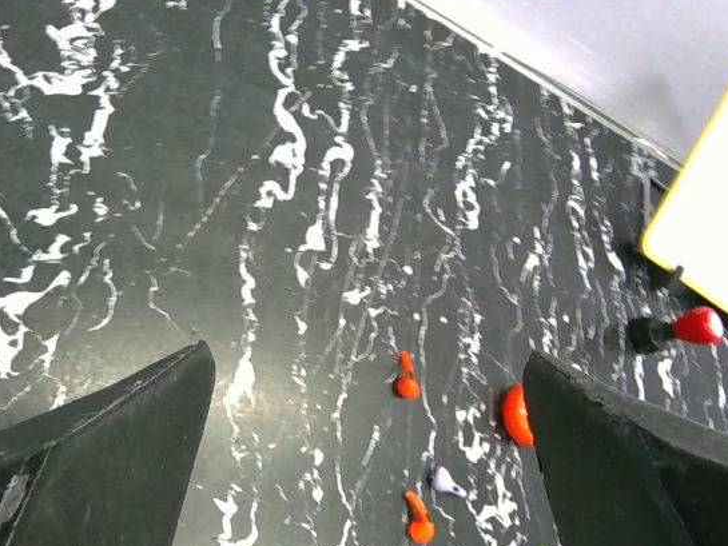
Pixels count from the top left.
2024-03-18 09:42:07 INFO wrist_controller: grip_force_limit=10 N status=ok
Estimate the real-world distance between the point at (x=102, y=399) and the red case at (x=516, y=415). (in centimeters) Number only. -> 35.8
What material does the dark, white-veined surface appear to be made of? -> Marble or a marble-effect material
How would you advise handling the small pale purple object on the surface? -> It should be grasped gently across its sides with light pressure, so that it neither slips nor suffers damage.
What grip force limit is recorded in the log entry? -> 10 N
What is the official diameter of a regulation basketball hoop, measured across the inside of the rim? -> 18 inches (about 45.7 cm)
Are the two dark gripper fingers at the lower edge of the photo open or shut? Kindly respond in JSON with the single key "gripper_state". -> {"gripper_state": "open"}
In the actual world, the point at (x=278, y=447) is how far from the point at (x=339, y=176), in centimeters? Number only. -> 19.4
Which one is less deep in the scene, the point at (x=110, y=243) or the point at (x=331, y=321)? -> point at (x=110, y=243)
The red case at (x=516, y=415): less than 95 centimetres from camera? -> yes
